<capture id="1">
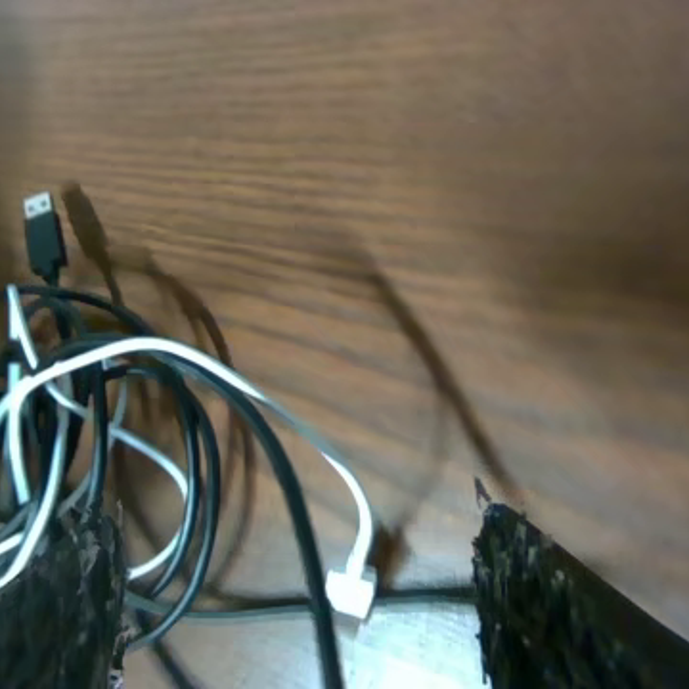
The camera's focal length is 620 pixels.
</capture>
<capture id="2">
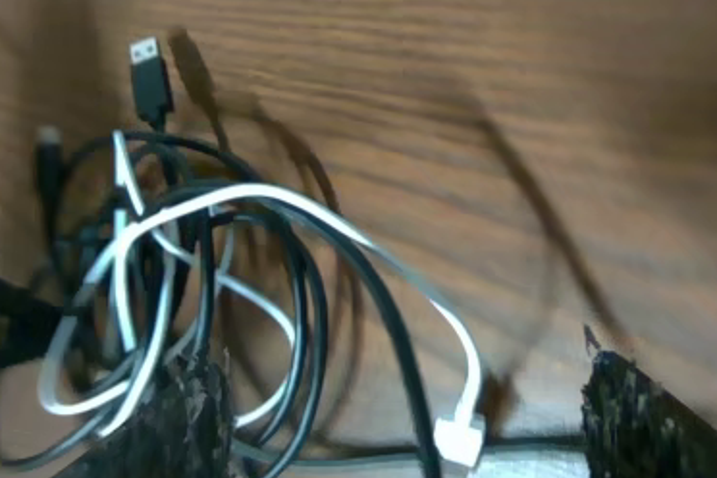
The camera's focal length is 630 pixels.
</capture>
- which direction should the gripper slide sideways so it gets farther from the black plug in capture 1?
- right
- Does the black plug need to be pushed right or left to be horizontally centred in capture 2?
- right
